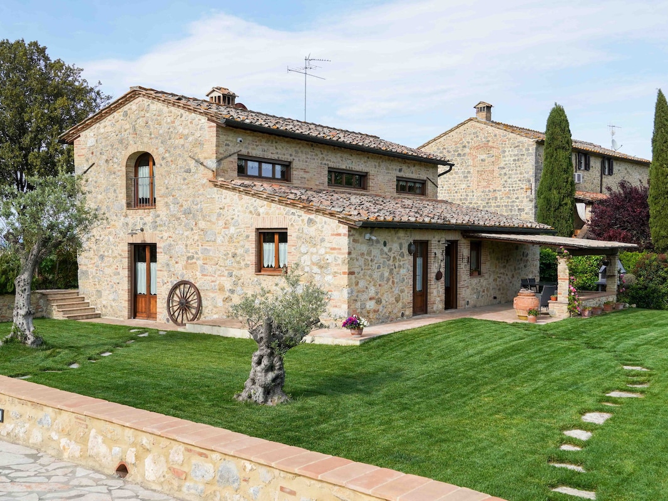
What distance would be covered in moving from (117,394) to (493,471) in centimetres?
515

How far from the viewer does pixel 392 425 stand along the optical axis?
6.88m

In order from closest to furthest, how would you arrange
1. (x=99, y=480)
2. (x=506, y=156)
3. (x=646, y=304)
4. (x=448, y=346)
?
(x=99, y=480) < (x=448, y=346) < (x=646, y=304) < (x=506, y=156)

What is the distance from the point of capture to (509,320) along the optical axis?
15.1 meters

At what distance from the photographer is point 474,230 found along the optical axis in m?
17.4

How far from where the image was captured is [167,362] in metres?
10.5

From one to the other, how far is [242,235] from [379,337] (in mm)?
4588

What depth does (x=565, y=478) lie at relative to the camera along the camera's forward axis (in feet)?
17.8

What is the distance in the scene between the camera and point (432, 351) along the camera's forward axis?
1119cm

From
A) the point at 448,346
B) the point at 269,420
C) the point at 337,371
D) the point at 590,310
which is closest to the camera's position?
the point at 269,420

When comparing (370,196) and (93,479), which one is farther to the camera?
(370,196)

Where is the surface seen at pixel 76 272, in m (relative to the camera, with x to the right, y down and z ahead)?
(-8.95, 0.77, 20.17)

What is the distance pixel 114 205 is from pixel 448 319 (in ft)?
33.7

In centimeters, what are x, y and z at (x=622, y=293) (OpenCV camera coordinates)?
(1003, 149, 2057)

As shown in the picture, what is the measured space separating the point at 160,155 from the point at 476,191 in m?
17.1

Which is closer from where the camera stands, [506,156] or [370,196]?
[370,196]

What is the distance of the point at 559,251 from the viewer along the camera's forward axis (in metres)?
15.7

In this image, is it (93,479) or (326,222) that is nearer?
(93,479)

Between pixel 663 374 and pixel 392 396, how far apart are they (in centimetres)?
482

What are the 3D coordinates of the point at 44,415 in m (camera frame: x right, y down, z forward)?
(-3.06, 1.74, 6.11)

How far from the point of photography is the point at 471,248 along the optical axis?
18.1 metres

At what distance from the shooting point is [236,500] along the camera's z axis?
469 cm

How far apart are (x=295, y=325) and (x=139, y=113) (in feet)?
36.8
